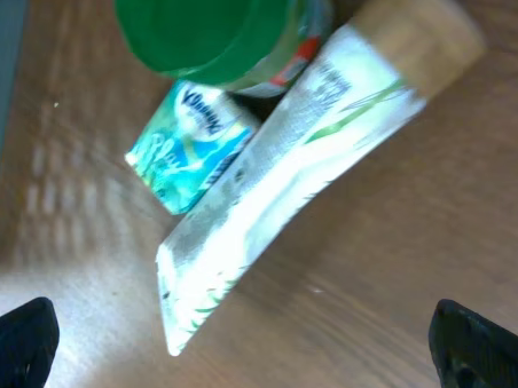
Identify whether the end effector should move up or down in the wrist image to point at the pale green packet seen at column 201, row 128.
up
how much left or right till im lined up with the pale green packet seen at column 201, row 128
left by 2.1 centimeters
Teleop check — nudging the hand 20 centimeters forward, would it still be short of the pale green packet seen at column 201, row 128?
no
